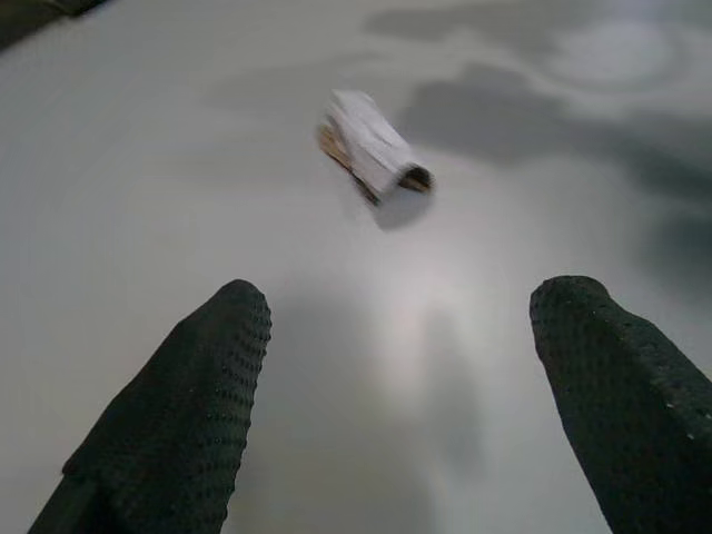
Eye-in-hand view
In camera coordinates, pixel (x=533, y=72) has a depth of 0.314 metres.
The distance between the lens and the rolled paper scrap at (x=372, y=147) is 0.256 metres.
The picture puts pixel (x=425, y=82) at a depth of 0.320 metres.
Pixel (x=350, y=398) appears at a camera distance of 0.187 metres.
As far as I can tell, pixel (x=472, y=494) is 0.158 metres from the camera.
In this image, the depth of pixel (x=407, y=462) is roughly 0.170 metres.
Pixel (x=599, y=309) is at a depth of 0.078 metres.
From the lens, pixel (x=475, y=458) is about 0.166 metres away.
